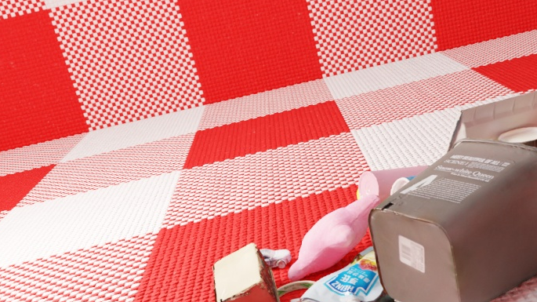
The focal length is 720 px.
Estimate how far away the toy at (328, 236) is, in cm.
123.5
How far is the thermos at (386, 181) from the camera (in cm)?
140.7
